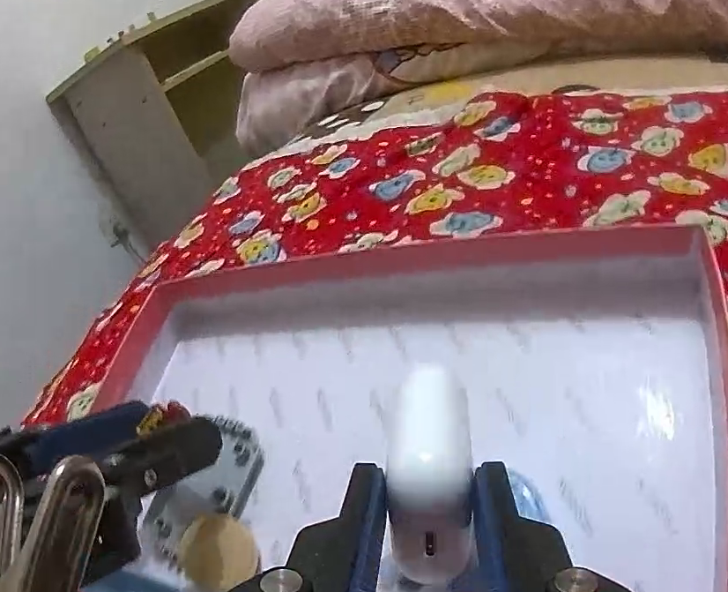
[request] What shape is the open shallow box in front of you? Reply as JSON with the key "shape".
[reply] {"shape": "rectangular"}
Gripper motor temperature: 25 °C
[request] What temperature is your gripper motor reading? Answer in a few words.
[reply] 25 °C
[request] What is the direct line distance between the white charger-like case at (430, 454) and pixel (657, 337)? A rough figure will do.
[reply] Straight line: 12 cm.
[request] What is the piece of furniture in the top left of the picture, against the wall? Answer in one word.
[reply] Shelf
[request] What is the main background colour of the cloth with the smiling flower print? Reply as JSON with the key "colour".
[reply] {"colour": "red"}
